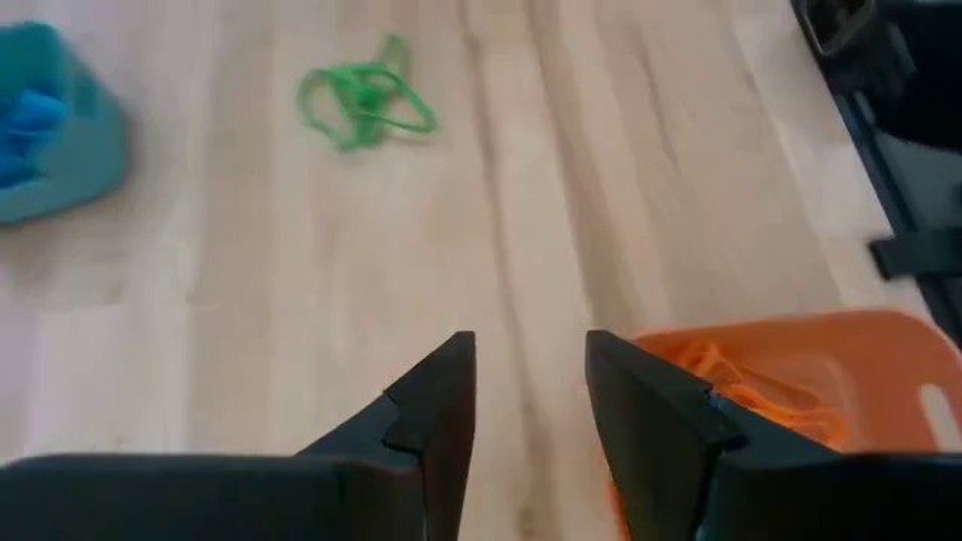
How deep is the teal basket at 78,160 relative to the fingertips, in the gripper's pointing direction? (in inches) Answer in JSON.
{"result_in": 7.7}
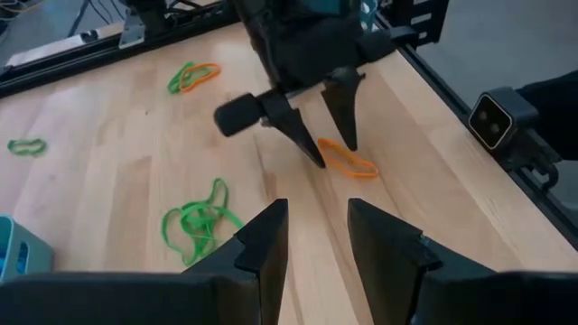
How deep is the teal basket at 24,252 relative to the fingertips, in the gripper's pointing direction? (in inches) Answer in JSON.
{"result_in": 5.5}
